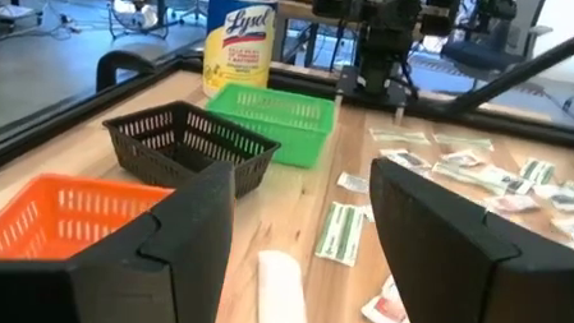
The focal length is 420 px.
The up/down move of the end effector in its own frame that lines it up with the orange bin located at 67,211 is 13.3 cm down.
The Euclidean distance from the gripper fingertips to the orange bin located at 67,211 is 28.3 cm.
